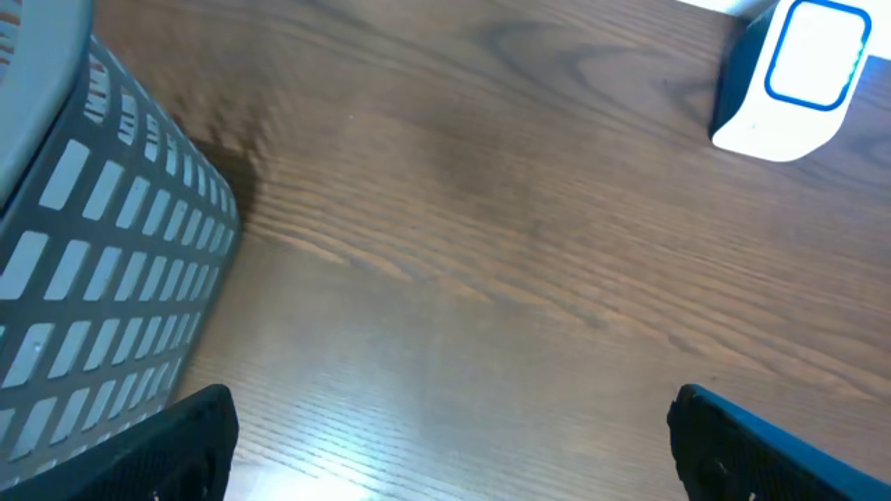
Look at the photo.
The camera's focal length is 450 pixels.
range to the grey basket at pixel (121,231) from gripper tips: 19.8 centimeters.
